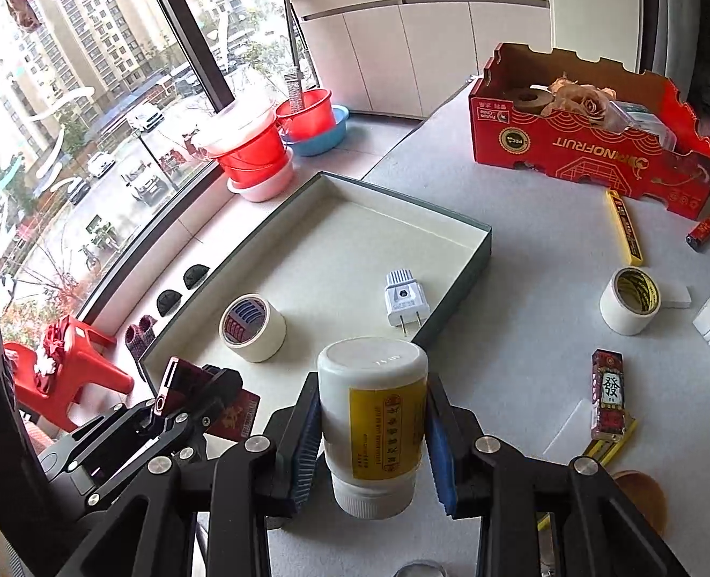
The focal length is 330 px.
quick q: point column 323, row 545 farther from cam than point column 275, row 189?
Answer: no
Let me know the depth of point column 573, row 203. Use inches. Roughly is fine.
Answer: 11
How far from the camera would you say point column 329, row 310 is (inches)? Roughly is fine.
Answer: 11
